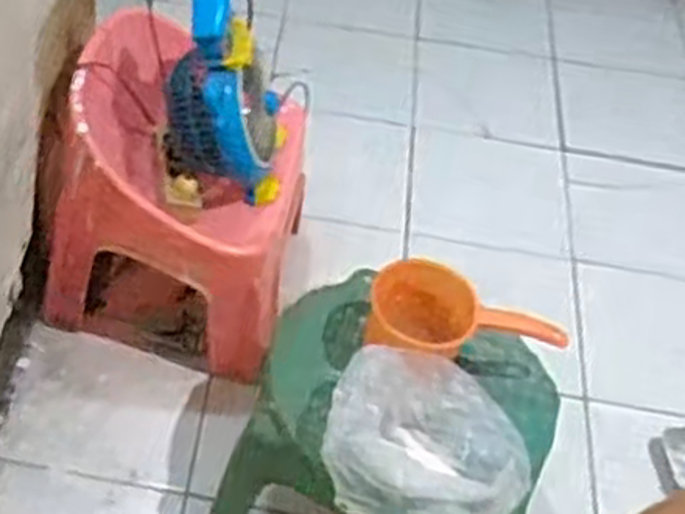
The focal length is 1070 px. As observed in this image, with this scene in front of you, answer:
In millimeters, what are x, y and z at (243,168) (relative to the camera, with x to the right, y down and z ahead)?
(-138, -123, 1488)

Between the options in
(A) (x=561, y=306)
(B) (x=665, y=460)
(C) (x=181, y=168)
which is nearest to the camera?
(C) (x=181, y=168)

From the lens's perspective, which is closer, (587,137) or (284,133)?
(284,133)

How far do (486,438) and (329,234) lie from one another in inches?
24.92

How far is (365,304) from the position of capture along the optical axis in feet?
4.693

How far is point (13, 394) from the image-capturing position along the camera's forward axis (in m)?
1.521

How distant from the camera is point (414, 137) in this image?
1.985 metres

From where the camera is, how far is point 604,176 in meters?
2.007

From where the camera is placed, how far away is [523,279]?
74.33 inches

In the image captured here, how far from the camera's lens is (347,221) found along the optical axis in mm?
1842

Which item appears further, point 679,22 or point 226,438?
point 679,22

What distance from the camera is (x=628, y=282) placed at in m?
1.908

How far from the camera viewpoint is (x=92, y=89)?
1417 mm

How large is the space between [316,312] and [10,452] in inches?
18.98

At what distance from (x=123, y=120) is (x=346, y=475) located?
0.603 meters

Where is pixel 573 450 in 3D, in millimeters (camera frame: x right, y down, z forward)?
(325, 275, 1616)

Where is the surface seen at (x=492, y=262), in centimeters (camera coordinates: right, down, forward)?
(25.1, 0.8, 187.9)

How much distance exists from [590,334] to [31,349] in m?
0.954

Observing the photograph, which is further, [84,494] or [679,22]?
[679,22]

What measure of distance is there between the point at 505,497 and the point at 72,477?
0.603 m

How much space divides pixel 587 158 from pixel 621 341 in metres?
0.334

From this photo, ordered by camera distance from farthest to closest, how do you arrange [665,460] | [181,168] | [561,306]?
[561,306] → [665,460] → [181,168]

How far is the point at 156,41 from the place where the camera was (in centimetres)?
146.0
